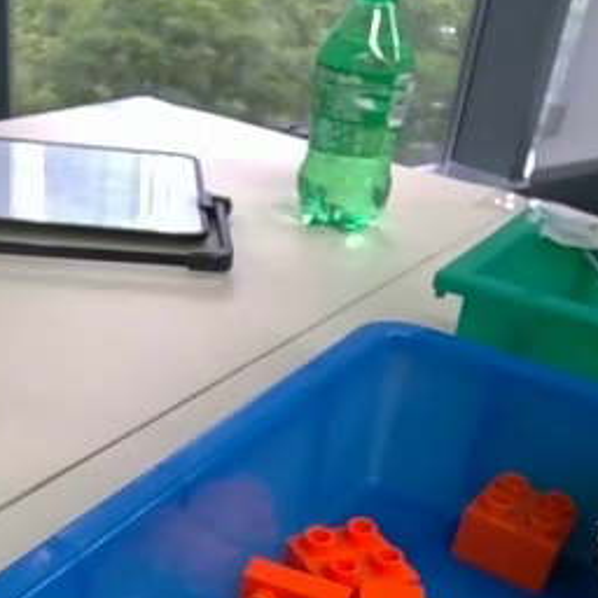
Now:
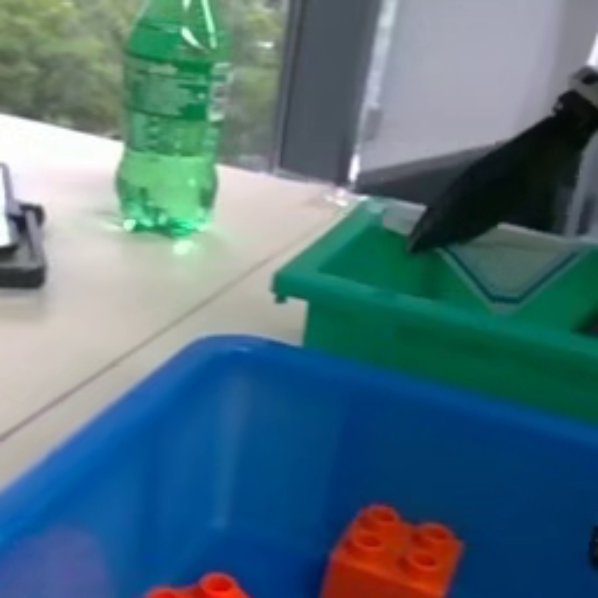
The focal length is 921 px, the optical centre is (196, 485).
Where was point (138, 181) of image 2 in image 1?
[318, 179]
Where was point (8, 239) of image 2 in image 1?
[200, 227]
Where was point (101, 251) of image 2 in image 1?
[281, 241]
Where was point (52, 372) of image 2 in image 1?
[235, 346]
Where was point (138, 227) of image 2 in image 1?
[315, 221]
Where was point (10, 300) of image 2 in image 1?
[201, 281]
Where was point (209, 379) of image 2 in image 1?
[375, 358]
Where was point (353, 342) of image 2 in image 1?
[502, 334]
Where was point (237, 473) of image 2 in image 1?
[391, 438]
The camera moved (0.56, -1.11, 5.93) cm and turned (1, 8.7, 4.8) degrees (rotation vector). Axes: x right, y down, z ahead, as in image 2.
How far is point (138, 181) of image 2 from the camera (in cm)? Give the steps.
Match in image 1: (318, 179)
Lens distortion: small
Without the rotation = (318, 179) rotated by (-1, -8.7, -4.8) degrees = (152, 195)
Disparity in x = 152 − 138 = 14 px
Pixels from centre = 152 − 196 = -44 px
Depth = (focal length × move right − pixels from centre × move ahead) ÷ disparity = (921 × 0.56 − (-44) × 5.93) ÷ 14 = (515.76 − (-260.92)) ÷ 14 = 776.68 ÷ 14 = 55.5 cm
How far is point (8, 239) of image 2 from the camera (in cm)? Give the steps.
Match in image 1: (200, 227)
Lens distortion: small
Without the rotation = (200, 227) rotated by (-1, -8.7, -4.8) degrees = (38, 248)
Disparity in x = 38 − 8 = 30 px
Pixels from centre = 38 − 196 = -158 px
Depth = (focal length × move right − pixels from centre × move ahead) ÷ disparity = (921 × 0.56 − (-158) × 5.93) ÷ 30 = (515.76 − (-936.94)) ÷ 30 = 1452.7 ÷ 30 = 48.4 cm
